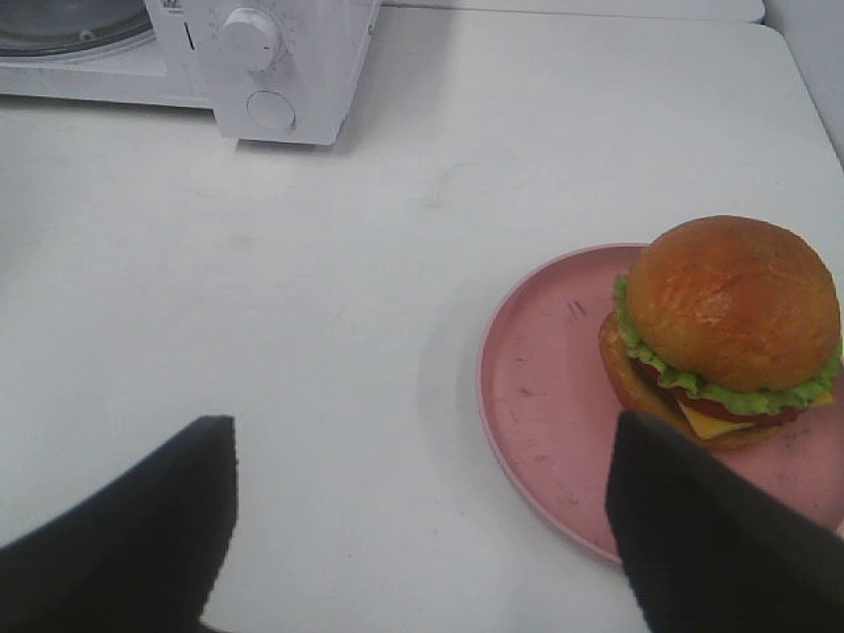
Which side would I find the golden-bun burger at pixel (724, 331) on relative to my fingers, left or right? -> The answer is right.
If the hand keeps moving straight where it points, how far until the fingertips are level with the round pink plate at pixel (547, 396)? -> 9 inches ahead.
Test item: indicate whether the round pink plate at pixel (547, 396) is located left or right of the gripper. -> Right, that's it.
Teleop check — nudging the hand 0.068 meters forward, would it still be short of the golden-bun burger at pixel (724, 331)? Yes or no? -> yes
